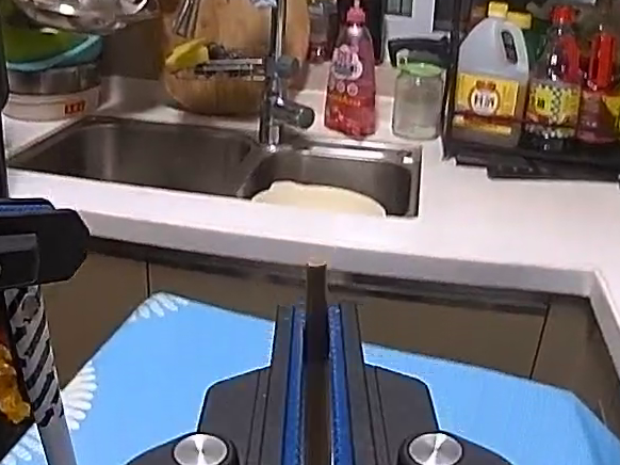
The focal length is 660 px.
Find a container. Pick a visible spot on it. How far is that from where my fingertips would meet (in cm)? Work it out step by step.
Where the fingertips would meet: at (318, 347), depth ≈ 12.9 cm
Container: at (488, 106), depth ≈ 111.9 cm
Forward = object depth − fingertip depth = 111.9 − 12.9 = 99.0 cm
Right of the fingertips ≈ 30.7 cm
Down from the fingertips ≈ -14.3 cm
Distance = √(forward² + right² + down²) = √(99.0² + 30.7² + (-14.3)²) = 104.6 cm
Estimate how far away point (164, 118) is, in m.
1.323
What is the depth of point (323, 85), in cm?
131.4
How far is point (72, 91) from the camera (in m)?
1.264
